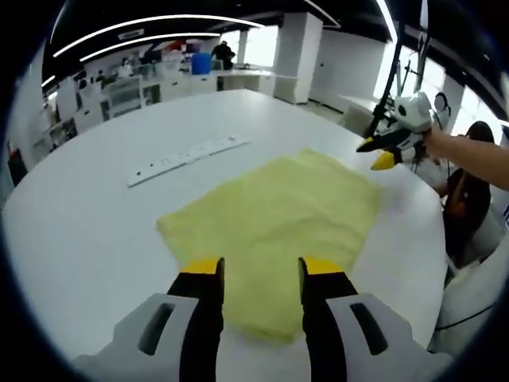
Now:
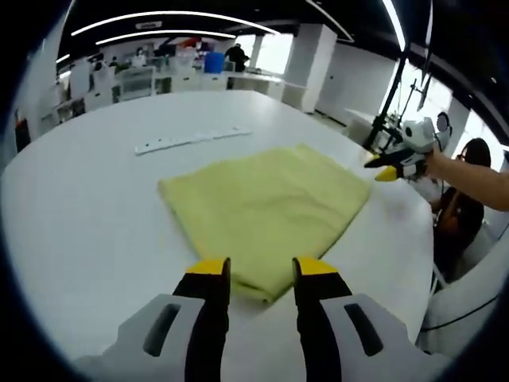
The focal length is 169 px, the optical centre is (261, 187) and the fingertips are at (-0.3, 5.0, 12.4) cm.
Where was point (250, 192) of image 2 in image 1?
[258, 222]
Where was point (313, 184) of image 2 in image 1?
[325, 199]
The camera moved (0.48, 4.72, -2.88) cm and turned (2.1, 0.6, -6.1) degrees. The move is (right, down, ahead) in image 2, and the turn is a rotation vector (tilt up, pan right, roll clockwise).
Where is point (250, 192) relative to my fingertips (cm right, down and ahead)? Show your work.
In image 1: (258, 222)
Lens distortion: small
Corrected for the turn = (258, 222) rotated by (-2.1, -0.6, 6.1) degrees = (252, 228)
Disparity in y = 228 - 192 = 36 px
Pixels from centre = 228 - 187 = 41 px
Depth = (focal length · move down - pixels from centre · move ahead) / disparity = (169 · 4.72 - 41 · (-2.88)) / 36 = (797.68 - (-118.08)) / 36 = 915.76 / 36 = 25.4 cm
Right of the camera ≈ -1.5 cm
Down from the camera ≈ 0.8 cm
From the fingertips = (right, down, depth) - fingertips = (-1.5, 0.8, 25.4) - (-0.3, 5.0, 12.4) = (-1.2, -4.2, 13.0) cm
Is that point where the fingertips would close? no
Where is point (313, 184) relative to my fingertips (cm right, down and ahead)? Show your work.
In image 1: (325, 199)
Lens distortion: small
Corrected for the turn = (325, 199) rotated by (-2.1, -0.6, 6.1) degrees = (321, 212)
Disparity in y = 212 - 184 = 28 px
Pixels from centre = 212 - 187 = 25 px
Depth = (focal length · move down - pixels from centre · move ahead) / disparity = (169 · 4.72 - 25 · (-2.88)) / 28 = (797.68 - (-72)) / 28 = 869.68 / 28 = 31.1 cm
Right of the camera ≈ 10.0 cm
Down from the camera ≈ -0.7 cm
From the fingertips = (right, down, depth) - fingertips = (10.0, -0.7, 31.1) - (-0.3, 5.0, 12.4) = (10.3, -5.7, 18.7) cm
Is that point where the fingertips would close? no
